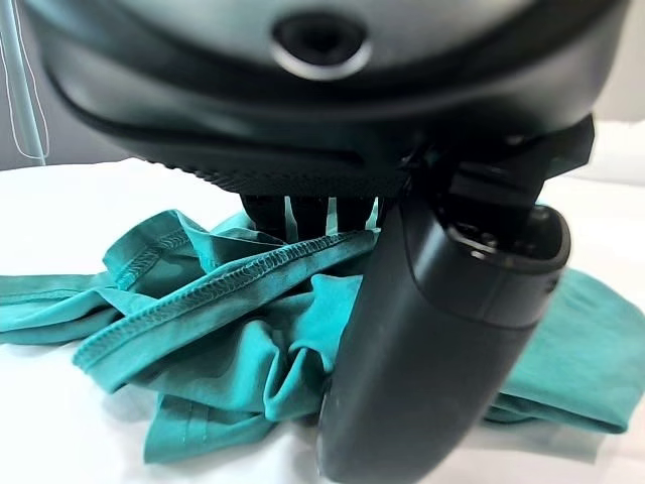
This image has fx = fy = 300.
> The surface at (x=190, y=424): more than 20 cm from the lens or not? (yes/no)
no
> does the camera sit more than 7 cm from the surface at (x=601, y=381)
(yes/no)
yes
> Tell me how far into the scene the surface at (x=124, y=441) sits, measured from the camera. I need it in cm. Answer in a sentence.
From the viewpoint of this photo, the surface at (x=124, y=441) is 12.5 cm away.
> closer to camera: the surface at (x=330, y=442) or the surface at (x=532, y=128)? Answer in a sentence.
Between the surface at (x=330, y=442) and the surface at (x=532, y=128), the one that comes first in depth is the surface at (x=532, y=128).
